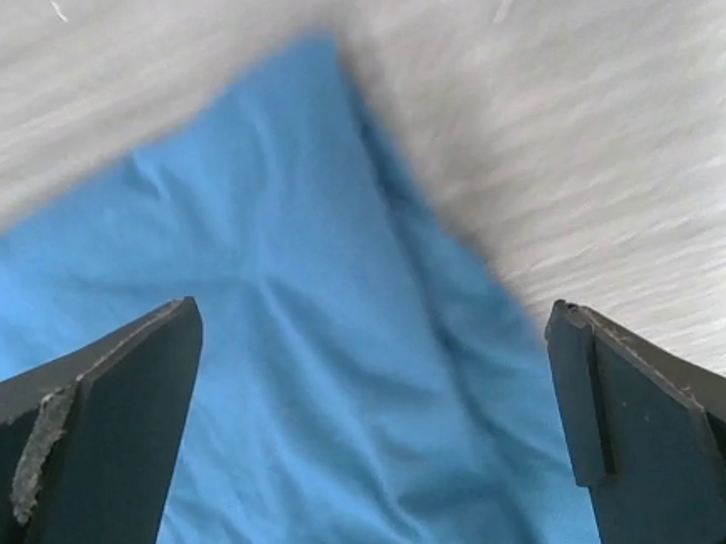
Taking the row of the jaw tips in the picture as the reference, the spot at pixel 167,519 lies below it.
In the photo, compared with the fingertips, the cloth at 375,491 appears lower.
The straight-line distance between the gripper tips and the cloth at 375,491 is 0.105 m.
